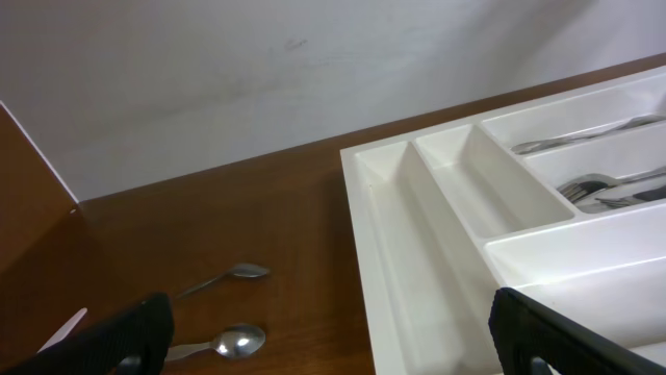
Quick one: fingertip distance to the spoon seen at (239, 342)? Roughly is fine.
23 cm
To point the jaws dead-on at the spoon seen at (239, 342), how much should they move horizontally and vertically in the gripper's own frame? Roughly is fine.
left by 8 cm / down by 17 cm
